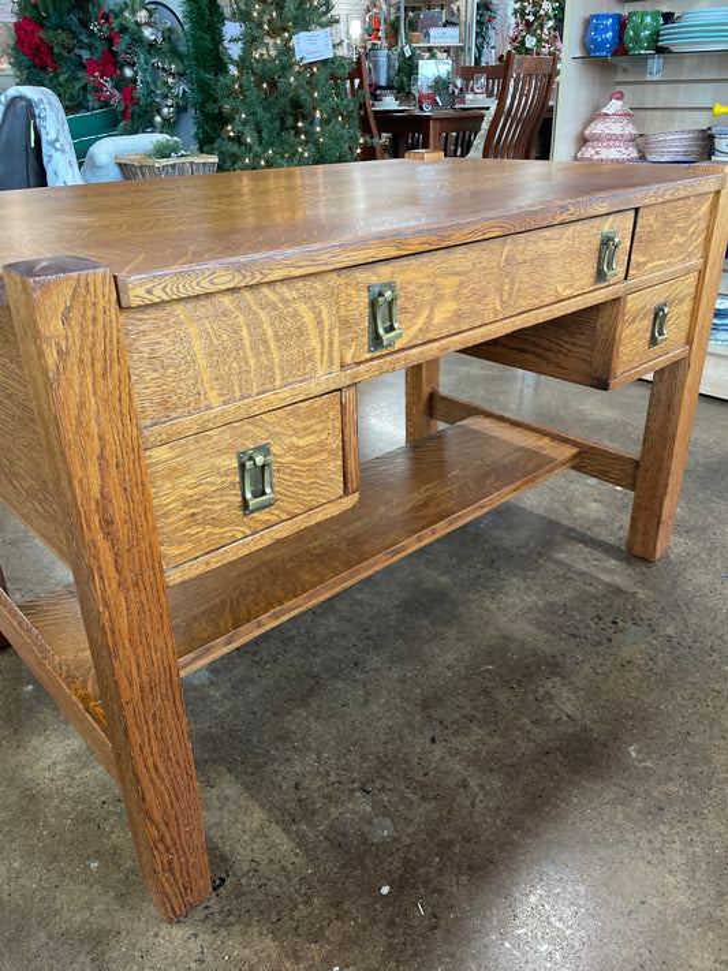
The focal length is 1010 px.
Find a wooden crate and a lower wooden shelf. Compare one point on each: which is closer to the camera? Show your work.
Wooden crate: pixel (164, 165), depth ≈ 351.0 cm
Lower wooden shelf: pixel (327, 548), depth ≈ 169.2 cm
Compare the depths: 169.2 < 351.0
Closer to the camera: lower wooden shelf
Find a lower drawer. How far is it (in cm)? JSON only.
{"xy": [223, 482], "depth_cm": 135.6}
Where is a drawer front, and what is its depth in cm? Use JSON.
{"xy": [480, 282], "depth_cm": 150.8}
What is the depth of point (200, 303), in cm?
128.5
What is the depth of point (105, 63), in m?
4.531
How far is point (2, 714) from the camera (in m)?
1.751
